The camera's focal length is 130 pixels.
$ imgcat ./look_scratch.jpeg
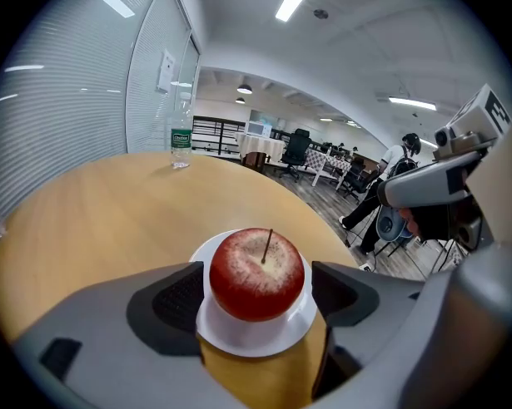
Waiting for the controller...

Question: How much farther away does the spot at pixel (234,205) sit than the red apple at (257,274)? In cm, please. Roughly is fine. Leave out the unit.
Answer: 18

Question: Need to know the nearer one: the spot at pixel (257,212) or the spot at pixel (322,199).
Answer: spot at pixel (257,212)

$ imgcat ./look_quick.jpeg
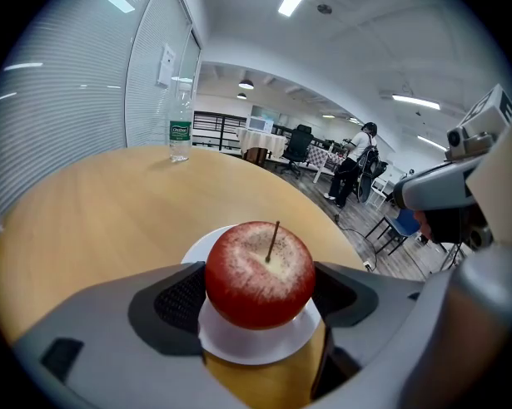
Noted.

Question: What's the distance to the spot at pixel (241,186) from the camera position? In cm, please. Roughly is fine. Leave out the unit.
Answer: 30

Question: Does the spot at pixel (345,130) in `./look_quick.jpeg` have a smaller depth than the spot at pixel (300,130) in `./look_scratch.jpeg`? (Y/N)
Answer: N

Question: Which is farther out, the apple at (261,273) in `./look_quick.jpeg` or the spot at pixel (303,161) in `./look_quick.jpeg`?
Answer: spot at pixel (303,161) in `./look_quick.jpeg`

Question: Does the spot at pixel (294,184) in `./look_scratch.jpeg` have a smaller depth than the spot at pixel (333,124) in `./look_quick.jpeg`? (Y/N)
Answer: Y

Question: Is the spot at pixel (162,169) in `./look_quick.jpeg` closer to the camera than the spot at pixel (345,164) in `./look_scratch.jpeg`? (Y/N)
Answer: Y

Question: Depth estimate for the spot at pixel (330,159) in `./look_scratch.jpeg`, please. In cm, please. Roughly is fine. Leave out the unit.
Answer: 249

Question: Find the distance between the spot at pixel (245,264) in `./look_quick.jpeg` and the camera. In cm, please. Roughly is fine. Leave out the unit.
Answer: 8

